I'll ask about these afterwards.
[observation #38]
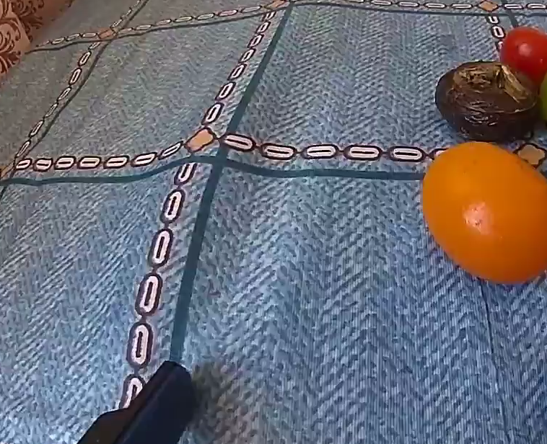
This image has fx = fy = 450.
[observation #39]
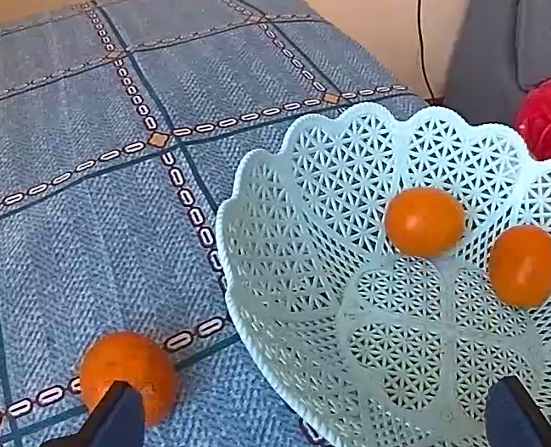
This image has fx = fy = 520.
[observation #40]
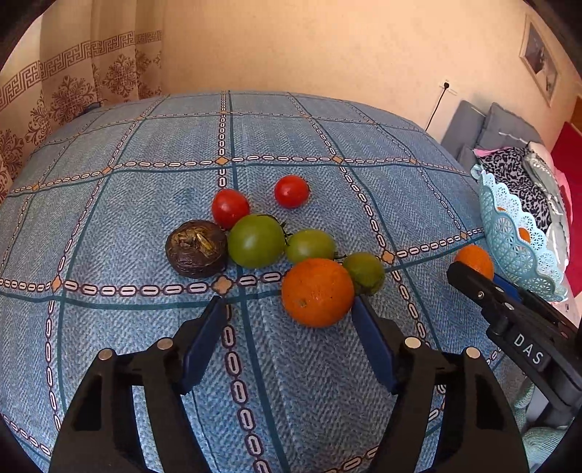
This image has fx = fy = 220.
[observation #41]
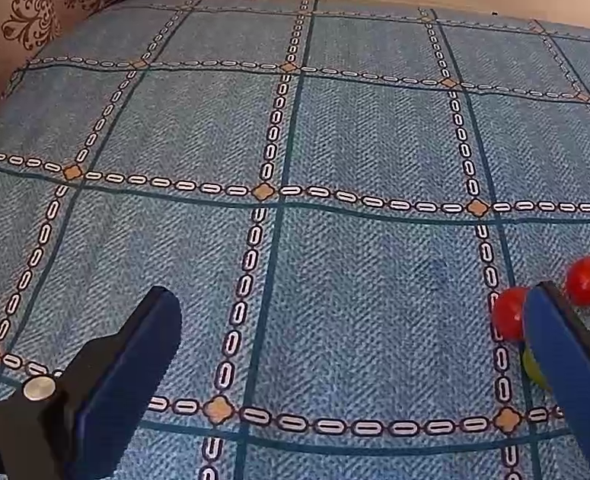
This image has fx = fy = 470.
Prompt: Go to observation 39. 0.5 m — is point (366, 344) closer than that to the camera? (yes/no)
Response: yes

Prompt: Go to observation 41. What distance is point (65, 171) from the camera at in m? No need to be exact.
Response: Relative to the camera, point (65, 171) sits at a depth of 0.28 m.

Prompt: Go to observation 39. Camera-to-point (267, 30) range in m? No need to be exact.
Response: The picture puts point (267, 30) at a depth of 0.42 m.

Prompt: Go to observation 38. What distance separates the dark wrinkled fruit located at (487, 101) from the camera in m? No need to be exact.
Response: The camera is separated from the dark wrinkled fruit located at (487, 101) by 0.14 m.

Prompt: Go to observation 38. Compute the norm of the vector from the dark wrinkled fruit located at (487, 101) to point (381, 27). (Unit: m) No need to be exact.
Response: Measured in 3D, the distance from the dark wrinkled fruit located at (487, 101) to point (381, 27) is 0.10 m.

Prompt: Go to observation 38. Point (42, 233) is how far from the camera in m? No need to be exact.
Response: Relative to the camera, point (42, 233) sits at a depth of 0.17 m.

